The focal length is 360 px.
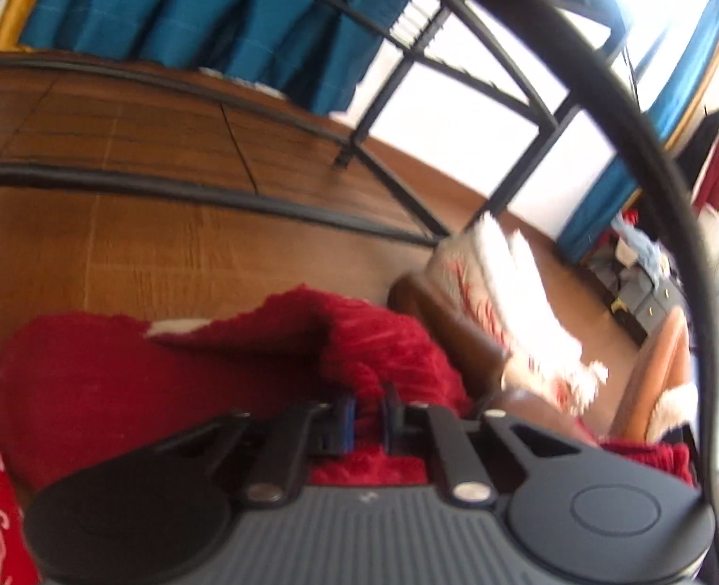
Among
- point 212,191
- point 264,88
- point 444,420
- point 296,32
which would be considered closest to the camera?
point 444,420

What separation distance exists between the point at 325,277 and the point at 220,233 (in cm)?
10.2

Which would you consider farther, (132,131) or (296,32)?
(296,32)

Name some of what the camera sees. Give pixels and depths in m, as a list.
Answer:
- fluffy red slipper (174, 371): 0.144 m

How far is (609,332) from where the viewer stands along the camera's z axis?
47.09 inches

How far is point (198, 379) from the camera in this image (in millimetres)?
147

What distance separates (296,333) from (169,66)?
1.383ft

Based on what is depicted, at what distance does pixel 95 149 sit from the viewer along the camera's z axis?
0.264 m

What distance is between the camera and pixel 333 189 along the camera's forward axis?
0.505m

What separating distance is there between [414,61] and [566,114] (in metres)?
0.287

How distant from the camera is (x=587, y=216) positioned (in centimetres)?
149.1

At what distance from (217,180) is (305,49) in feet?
0.946

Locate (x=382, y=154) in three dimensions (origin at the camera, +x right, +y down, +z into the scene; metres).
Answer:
(0.050, -0.306, 0.743)

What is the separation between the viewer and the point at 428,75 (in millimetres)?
658

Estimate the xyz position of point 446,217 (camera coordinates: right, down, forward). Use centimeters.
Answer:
(20.1, -17.5, 79.2)

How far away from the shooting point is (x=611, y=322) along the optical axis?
1409mm

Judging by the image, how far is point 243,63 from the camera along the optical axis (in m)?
0.379

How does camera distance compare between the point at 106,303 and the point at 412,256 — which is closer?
the point at 106,303
